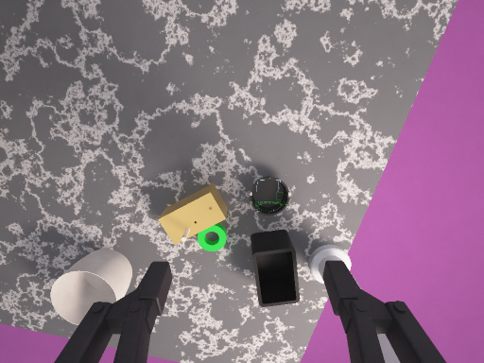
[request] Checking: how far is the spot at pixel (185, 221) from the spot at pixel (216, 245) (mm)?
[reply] ~102 mm
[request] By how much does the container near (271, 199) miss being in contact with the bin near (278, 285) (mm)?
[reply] ~49 mm
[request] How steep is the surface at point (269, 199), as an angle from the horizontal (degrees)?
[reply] ~0 deg
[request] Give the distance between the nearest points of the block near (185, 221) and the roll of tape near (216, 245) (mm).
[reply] ~9 mm
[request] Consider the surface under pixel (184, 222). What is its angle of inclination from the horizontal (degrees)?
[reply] ~1 deg
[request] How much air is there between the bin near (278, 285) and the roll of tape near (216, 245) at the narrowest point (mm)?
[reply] ~52 mm
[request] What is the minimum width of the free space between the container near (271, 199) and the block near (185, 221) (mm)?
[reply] ~52 mm
